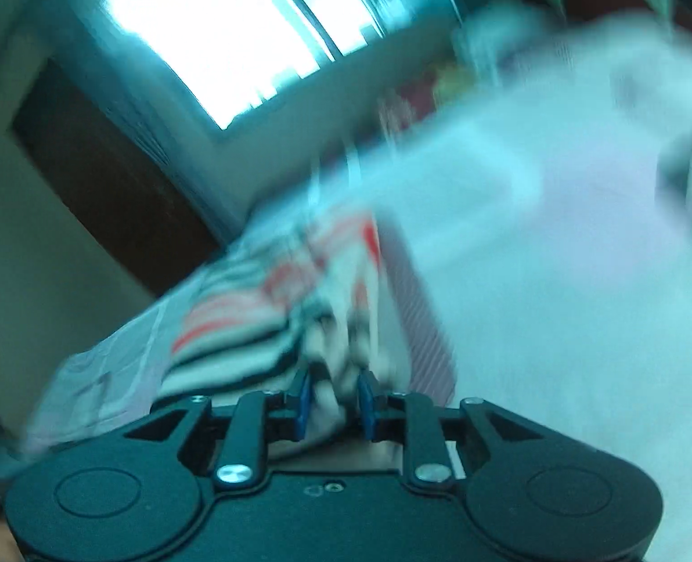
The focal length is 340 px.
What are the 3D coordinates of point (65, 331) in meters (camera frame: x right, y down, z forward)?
(-1.782, 0.290, 1.545)

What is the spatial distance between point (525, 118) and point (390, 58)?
61.72 inches

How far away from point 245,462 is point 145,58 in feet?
7.29

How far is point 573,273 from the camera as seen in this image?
7.35 inches

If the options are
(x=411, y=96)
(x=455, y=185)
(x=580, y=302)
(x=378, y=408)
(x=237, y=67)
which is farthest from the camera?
(x=237, y=67)

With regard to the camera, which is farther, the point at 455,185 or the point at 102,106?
the point at 102,106

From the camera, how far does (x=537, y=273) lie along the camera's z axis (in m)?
0.20

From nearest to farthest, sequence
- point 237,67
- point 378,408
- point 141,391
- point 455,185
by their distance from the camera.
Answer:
point 378,408, point 455,185, point 141,391, point 237,67

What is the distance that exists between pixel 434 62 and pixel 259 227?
1.31 metres

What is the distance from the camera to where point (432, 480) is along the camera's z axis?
5.3 centimetres

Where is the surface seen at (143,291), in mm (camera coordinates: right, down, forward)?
(-1525, 58, 2193)

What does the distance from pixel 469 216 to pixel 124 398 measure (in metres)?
0.54

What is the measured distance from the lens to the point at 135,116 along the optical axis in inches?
56.13

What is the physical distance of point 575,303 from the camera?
0.17m

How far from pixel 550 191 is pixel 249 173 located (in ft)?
6.08

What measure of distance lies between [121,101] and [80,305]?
1325 millimetres

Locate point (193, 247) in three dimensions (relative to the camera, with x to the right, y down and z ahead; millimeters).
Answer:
(-988, -230, 2011)

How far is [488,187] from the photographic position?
28.6 centimetres

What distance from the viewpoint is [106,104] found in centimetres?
133.7

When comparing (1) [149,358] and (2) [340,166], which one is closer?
(1) [149,358]

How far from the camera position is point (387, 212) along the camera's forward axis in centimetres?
35.1

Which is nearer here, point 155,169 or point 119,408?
point 119,408

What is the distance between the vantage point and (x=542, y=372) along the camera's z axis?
0.16 metres
